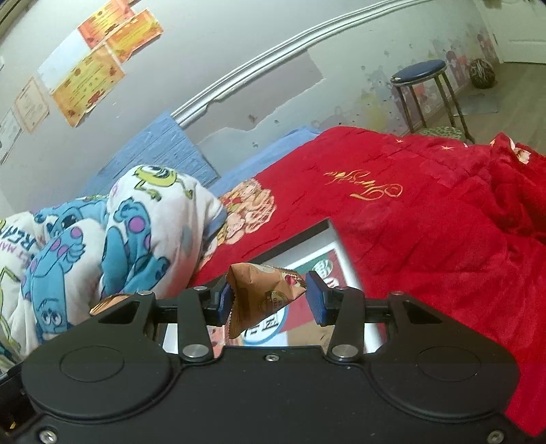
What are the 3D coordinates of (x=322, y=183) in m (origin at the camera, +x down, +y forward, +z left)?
(-0.060, 0.481, -0.097)

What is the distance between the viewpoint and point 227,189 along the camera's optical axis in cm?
85.7

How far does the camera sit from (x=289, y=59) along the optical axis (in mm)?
1051

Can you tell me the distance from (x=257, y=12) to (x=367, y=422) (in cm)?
135.6

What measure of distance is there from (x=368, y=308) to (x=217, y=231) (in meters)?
0.549

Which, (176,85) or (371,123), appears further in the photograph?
(371,123)

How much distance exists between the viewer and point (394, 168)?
38.5cm

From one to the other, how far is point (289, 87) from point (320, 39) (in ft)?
1.080

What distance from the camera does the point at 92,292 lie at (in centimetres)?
41.4

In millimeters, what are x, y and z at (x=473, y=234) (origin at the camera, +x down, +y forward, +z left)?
(20, 198, -205)

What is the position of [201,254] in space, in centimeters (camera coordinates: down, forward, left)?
(8.9, 55.7, 16.0)

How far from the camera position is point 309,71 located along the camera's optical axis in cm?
109.1

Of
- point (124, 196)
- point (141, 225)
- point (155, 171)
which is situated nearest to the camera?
point (141, 225)

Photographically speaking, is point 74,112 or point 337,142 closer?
point 337,142

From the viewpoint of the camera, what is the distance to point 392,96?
1.222 meters

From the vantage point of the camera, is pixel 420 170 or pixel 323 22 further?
pixel 323 22

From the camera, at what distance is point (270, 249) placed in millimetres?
355

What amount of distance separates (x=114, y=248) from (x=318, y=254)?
0.365 metres

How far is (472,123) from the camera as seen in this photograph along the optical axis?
107.1cm

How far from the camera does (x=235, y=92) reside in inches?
41.45

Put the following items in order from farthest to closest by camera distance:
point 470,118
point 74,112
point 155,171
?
1. point 470,118
2. point 74,112
3. point 155,171

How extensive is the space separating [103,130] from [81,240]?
0.780 m

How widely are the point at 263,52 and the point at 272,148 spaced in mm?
517
